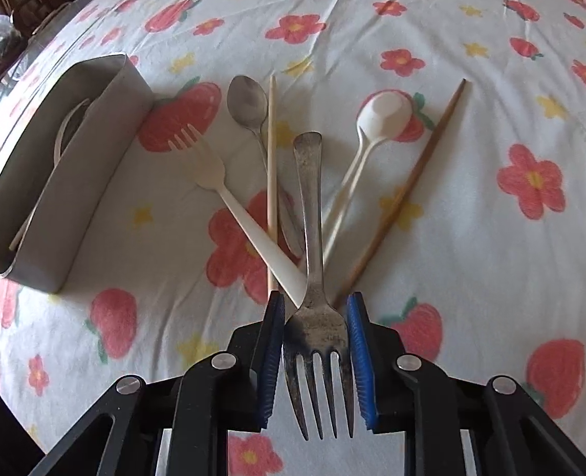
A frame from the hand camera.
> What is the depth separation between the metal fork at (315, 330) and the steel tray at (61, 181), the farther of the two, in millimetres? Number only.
65
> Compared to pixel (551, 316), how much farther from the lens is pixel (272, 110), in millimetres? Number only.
79
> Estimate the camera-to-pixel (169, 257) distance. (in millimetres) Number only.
190
